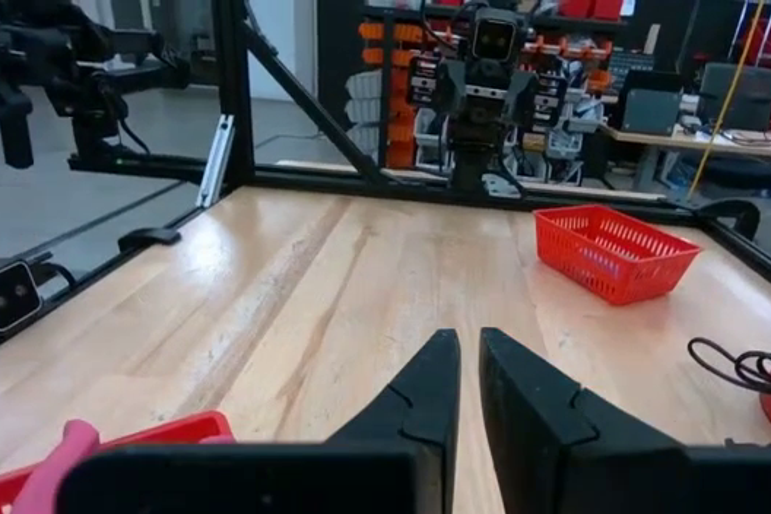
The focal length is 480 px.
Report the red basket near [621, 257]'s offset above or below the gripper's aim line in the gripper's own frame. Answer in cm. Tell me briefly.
Move 9.5 centimeters down.
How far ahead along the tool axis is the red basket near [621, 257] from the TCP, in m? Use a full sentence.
Measured along the approach axis, the fingertips are short of the red basket near [621, 257] by 0.333 meters.
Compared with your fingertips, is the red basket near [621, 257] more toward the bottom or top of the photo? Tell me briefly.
The red basket near [621, 257] is closer to the top edge than the fingertips.
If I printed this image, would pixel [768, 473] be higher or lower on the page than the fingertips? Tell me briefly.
Pixel [768, 473] is lower in the image.
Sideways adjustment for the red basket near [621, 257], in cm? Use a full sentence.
The side-to-side move that centers the gripper on the red basket near [621, 257] is 18.0 centimeters right.
